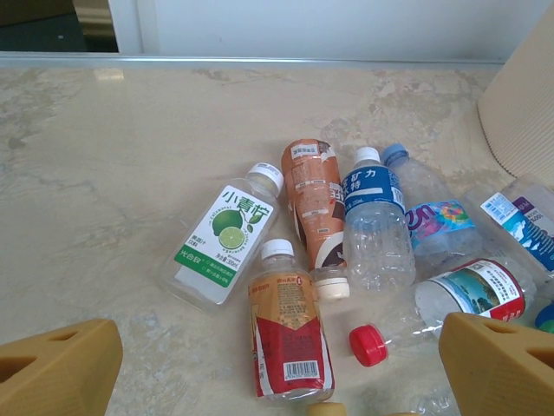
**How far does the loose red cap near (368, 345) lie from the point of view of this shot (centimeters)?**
Maybe 28.0 centimeters.

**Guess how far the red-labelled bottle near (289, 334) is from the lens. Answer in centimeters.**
Approximately 25.1 centimeters.

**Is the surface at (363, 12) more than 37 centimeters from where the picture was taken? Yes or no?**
Yes

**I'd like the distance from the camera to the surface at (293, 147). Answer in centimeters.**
It's roughly 35.6 centimeters from the lens.

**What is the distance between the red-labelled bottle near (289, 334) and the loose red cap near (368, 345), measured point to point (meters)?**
It's about 0.076 meters.

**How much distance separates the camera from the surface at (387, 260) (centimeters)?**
Around 30.3 centimeters.

